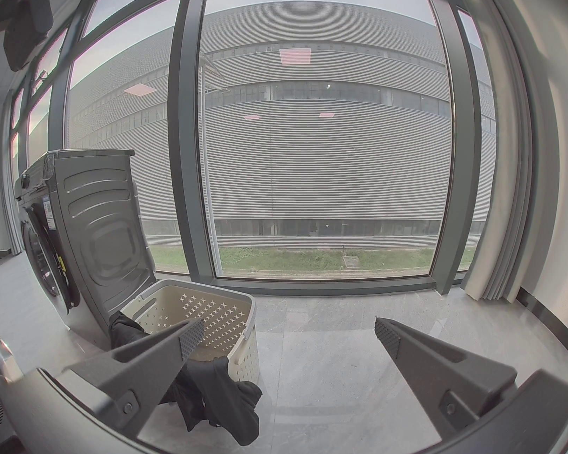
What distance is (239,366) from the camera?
0.355 m

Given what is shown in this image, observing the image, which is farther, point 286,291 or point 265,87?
point 286,291

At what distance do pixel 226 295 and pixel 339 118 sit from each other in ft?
2.911

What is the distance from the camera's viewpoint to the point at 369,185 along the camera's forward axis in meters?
0.868

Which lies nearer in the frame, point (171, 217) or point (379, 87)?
point (379, 87)

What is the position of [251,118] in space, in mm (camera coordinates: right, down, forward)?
(-160, -528, 801)

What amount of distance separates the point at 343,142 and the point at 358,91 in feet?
0.894

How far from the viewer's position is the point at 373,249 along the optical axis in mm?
974

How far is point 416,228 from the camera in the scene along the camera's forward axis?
3.011ft

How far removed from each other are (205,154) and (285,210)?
0.517 metres

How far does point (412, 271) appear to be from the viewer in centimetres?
100.3

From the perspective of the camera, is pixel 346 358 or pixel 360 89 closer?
pixel 346 358

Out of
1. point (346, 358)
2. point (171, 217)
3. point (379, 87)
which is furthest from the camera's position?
point (171, 217)

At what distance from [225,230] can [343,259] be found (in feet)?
2.254

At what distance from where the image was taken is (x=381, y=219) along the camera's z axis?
3.008ft

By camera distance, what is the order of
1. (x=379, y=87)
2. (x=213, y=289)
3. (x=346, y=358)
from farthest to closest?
(x=379, y=87) > (x=346, y=358) > (x=213, y=289)

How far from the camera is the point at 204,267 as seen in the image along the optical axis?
3.176 feet

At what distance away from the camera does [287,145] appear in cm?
83.4

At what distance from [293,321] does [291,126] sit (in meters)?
0.931

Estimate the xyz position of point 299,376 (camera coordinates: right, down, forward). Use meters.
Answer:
(0.054, 0.540, 0.543)

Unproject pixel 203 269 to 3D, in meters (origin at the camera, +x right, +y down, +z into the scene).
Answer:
(-0.449, 0.238, 0.954)

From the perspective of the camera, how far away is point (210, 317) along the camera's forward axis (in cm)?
56.2

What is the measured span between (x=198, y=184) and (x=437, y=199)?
1.341 metres
